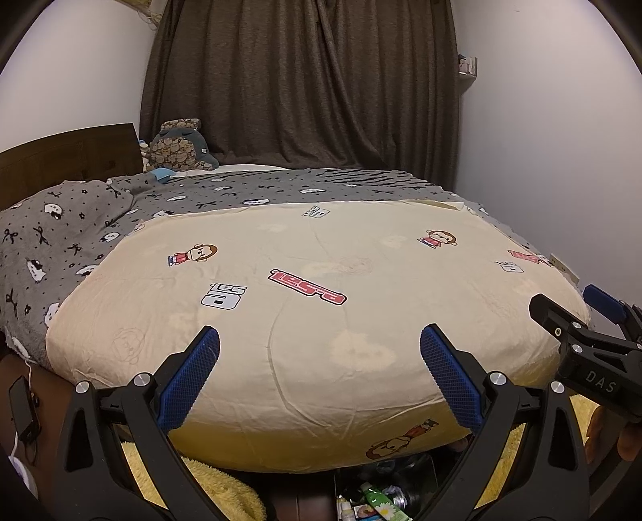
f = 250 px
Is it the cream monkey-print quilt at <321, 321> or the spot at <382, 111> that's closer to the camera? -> cream monkey-print quilt at <321, 321>
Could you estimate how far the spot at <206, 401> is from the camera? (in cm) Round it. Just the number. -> 23
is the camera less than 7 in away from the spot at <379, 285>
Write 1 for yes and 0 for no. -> 0
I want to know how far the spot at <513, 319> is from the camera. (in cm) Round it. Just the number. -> 31
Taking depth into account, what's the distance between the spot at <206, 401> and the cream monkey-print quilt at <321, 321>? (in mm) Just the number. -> 186
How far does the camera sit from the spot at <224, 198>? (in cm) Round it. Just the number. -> 87
